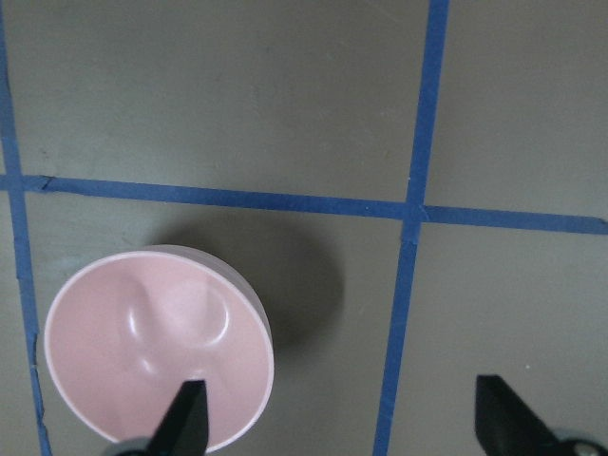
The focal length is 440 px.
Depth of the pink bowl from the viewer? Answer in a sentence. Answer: From where the picture was taken, the pink bowl is about 27 cm away.
